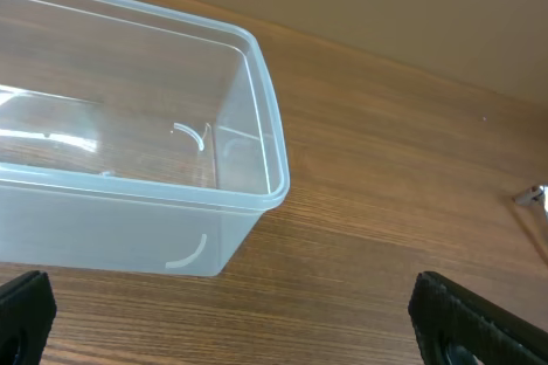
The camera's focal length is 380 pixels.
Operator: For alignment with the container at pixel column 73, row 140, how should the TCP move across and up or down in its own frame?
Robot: left: 0.132 metres, then down: 0.052 metres
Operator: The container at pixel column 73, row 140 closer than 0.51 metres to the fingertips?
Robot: yes
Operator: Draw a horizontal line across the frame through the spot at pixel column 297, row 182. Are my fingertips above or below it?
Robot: below
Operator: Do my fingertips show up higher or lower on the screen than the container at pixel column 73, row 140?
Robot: lower
